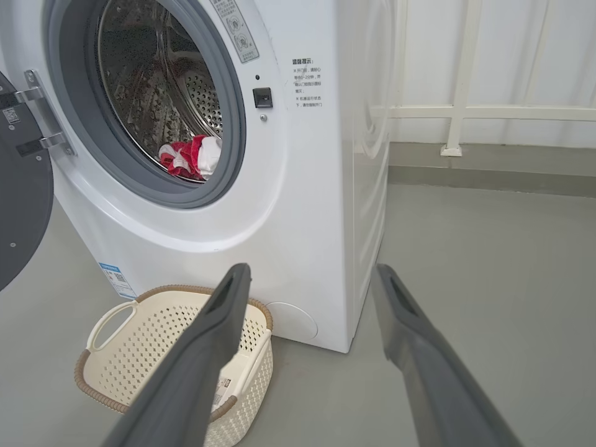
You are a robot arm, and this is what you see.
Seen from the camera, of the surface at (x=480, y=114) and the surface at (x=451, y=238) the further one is the surface at (x=480, y=114).
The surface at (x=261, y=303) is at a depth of 531 mm.
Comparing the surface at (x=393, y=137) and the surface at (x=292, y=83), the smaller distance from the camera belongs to the surface at (x=292, y=83).
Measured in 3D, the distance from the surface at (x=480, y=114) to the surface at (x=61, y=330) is 1473 mm.
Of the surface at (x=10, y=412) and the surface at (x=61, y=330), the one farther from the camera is the surface at (x=61, y=330).
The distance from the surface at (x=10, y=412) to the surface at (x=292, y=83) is 810 mm.
